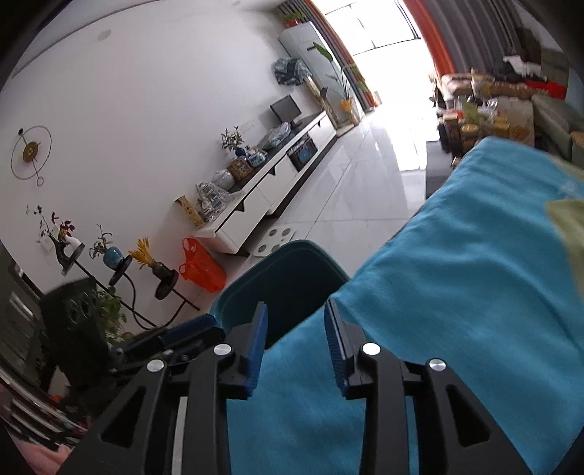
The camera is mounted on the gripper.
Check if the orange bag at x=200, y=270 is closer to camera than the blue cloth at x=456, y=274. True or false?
false
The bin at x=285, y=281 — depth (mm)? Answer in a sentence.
The bin at x=285, y=281 is at a depth of 361 millimetres.
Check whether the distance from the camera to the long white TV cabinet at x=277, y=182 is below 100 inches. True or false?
true
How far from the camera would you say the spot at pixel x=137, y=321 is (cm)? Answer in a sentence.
The depth of the spot at pixel x=137, y=321 is 116.2 centimetres.
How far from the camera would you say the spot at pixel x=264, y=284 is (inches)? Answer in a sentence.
The distance from the camera to the spot at pixel x=264, y=284 is 14.0 inches.
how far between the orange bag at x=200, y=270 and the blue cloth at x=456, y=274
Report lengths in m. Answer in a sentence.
Between the orange bag at x=200, y=270 and the blue cloth at x=456, y=274, the distance is 1.454 metres.
